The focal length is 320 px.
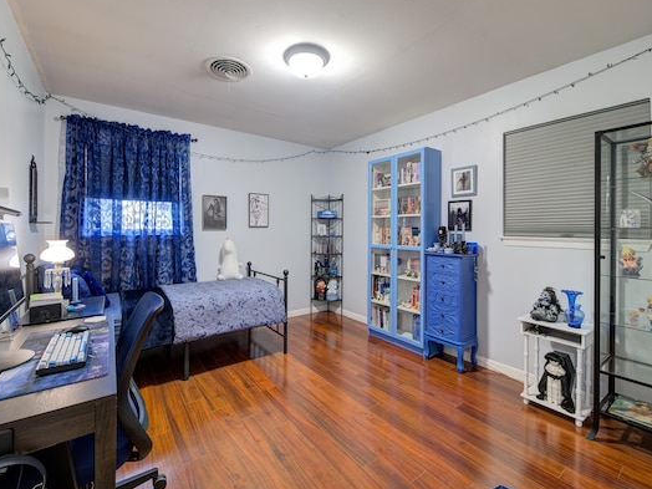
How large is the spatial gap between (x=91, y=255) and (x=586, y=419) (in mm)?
4384

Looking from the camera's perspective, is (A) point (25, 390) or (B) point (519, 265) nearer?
(A) point (25, 390)

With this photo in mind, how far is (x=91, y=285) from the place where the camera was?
2.69 metres

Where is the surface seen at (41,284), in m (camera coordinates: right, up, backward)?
(-2.14, -0.30, -2.23)

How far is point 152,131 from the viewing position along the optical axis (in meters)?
3.42

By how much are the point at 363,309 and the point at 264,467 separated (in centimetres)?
285

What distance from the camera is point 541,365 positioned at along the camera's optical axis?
2.64 meters

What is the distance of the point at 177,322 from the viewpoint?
263 centimetres

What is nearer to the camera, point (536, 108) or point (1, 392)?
point (1, 392)

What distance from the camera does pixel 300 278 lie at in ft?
15.6

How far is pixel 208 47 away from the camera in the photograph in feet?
7.20

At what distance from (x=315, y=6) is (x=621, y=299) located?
2656 millimetres

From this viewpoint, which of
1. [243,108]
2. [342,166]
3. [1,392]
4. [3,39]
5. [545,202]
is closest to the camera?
[1,392]

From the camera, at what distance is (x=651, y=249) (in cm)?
206

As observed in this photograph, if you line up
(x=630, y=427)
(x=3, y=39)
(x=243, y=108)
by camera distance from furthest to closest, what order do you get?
(x=243, y=108) → (x=630, y=427) → (x=3, y=39)

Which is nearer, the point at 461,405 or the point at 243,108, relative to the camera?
the point at 461,405

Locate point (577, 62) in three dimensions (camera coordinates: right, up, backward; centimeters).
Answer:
(189, 137, -255)

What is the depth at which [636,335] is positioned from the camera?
2.19 meters

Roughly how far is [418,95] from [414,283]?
1.94 meters

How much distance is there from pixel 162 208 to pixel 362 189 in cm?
257

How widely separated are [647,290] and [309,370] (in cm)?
246

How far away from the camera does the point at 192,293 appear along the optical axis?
2964mm

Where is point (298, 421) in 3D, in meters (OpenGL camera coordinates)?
(-0.20, -1.22, -2.18)
